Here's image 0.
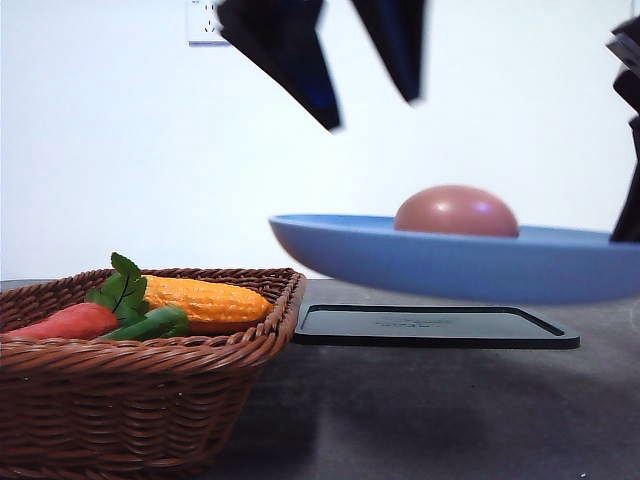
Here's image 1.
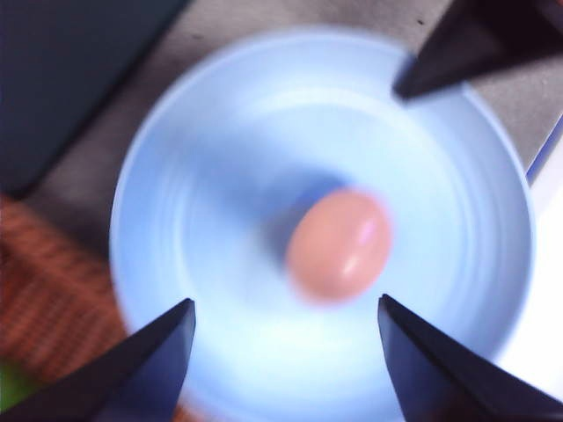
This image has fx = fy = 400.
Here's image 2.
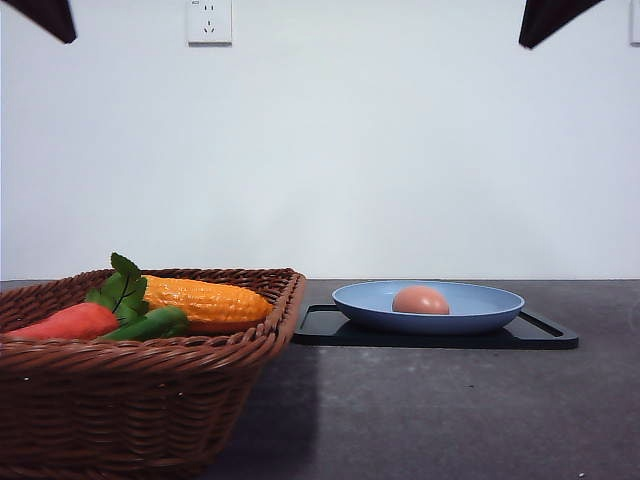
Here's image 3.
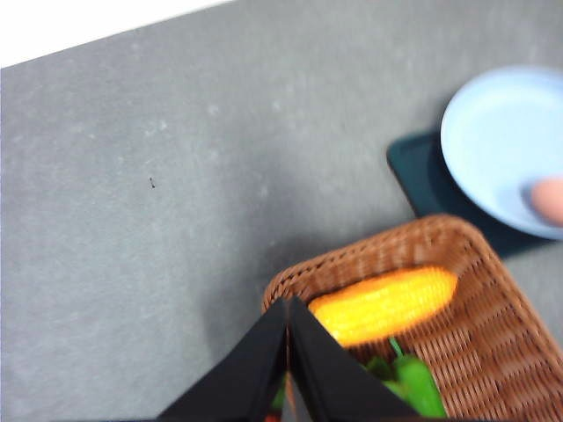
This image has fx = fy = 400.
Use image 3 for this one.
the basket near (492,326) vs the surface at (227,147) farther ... The surface at (227,147)
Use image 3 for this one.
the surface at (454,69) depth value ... 21.1 inches
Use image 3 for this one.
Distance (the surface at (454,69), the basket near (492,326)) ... 13.9 inches
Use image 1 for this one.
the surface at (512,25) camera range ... 5.9 inches
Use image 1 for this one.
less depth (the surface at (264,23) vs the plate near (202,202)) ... The plate near (202,202)
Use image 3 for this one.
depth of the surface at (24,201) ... 18.7 inches
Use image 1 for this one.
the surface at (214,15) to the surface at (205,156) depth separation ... 2.0 inches
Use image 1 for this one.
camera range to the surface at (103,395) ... 2.9 inches
